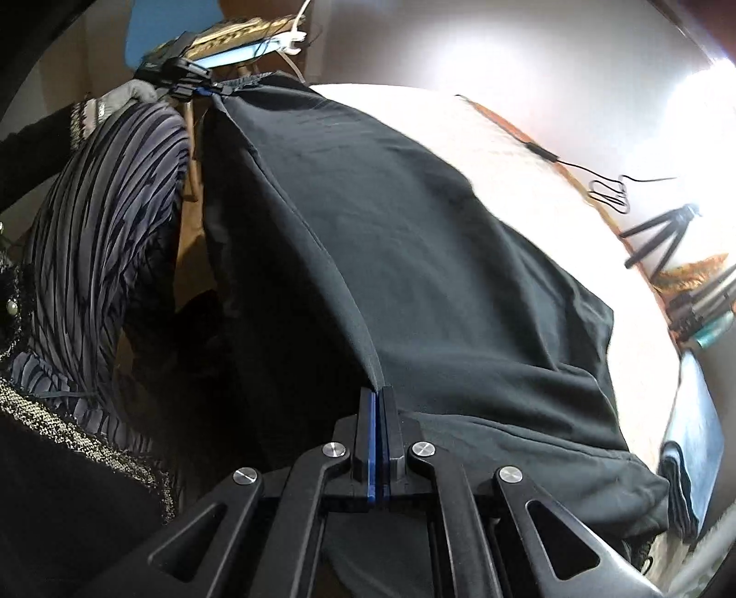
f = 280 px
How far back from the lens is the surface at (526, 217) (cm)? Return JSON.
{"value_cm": 30.3}
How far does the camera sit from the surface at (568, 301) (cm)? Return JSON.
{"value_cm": 21.1}
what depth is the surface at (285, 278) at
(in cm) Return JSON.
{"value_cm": 13.4}
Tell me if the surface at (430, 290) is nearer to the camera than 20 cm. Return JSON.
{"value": true}
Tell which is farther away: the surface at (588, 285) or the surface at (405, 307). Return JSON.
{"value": "surface at (588, 285)"}
